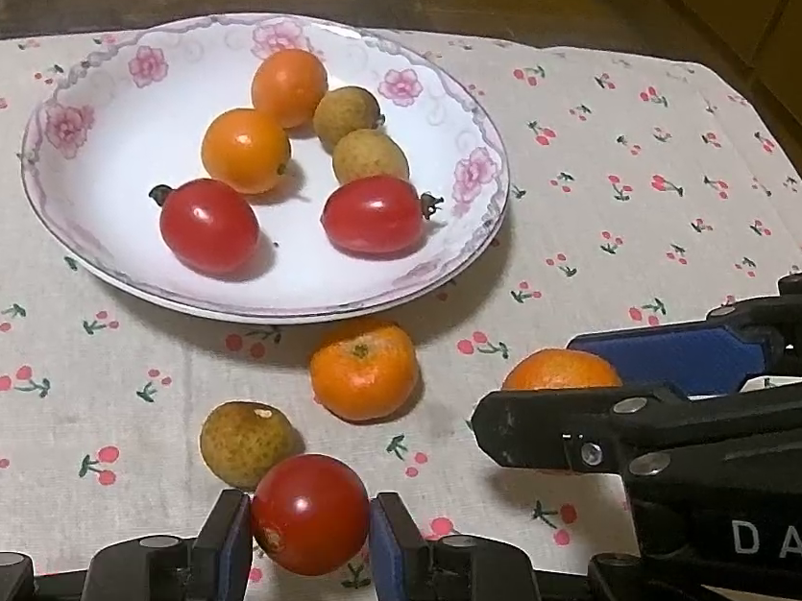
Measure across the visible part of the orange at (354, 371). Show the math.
True size ≈ 3.3 cm
Edges: (311, 381), (416, 359)
Size in the image = √((416 − 311)² + (381 − 359)²) = 107 px
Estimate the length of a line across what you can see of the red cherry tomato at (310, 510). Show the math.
True size ≈ 2.6 cm
Edges: (310, 454), (310, 575)
Size in the image = 575 − 454 = 121 px
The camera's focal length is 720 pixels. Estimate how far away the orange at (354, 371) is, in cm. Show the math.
Depth = focal length × true size / size in the image = 720 × 3.3 / 107 = 22.2 cm
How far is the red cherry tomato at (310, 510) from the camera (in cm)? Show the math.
Depth = focal length × true size / size in the image = 720 × 2.6 / 121 = 15.5 cm
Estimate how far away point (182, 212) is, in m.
0.234
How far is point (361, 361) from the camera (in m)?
0.220
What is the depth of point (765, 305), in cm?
15.2
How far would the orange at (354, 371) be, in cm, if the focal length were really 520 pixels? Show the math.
Depth = focal length × true size / size in the image = 520 × 3.3 / 107 = 16.0 cm
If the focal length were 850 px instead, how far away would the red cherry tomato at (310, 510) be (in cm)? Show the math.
Depth = focal length × true size / size in the image = 850 × 2.6 / 121 = 18.3 cm
